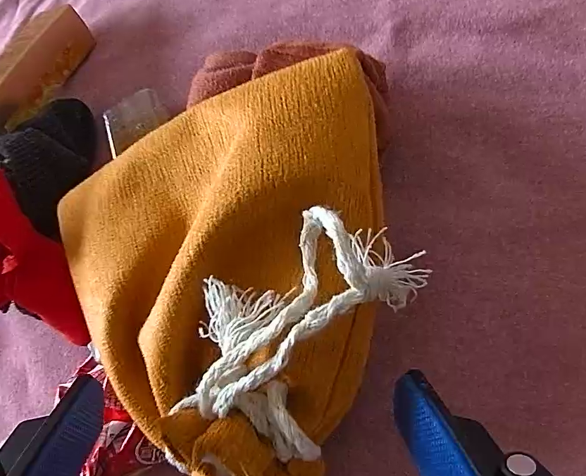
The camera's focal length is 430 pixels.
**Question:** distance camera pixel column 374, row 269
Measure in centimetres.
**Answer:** Pixel column 374, row 269 sits about 10.1 centimetres away.

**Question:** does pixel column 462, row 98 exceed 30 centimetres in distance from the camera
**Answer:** No.

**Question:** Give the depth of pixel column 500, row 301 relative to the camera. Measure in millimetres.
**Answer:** 141 millimetres from the camera.

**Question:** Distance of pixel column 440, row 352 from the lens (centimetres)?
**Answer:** Estimated at 14.2 centimetres.

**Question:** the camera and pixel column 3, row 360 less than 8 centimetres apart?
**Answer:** No.

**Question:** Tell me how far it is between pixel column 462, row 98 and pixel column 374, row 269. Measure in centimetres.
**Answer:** Estimated: 10.2 centimetres.

